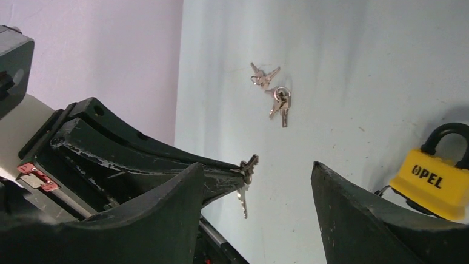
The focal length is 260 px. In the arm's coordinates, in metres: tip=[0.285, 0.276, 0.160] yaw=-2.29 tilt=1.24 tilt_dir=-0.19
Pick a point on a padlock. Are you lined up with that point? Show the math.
Padlock: pixel (435, 182)
Where the gripper would land, going straight down: (392, 163)
Gap right in the picture ~ 0.045 m
Gap up in the picture ~ -0.011 m
Picture right, in the arm's axes = (cos(yaw), sin(yaw)) = (cos(-2.29), sin(-2.29)) = (-0.659, -0.752)
Picture up, in the arm's axes = (-sin(yaw), cos(yaw)) = (0.752, -0.659)
Move = gap right * picture right + gap up * picture up = 0.045 * (-0.659, -0.752) + (-0.011) * (0.752, -0.659) = (-0.038, -0.027) m
New position = tip + move = (0.285, 0.276) + (-0.038, -0.027) = (0.247, 0.249) m
Distance to move = sqrt((-0.038)**2 + (-0.027)**2) = 0.047 m
Lined up (within 0.02 m)? 0.047 >= 0.02, so no
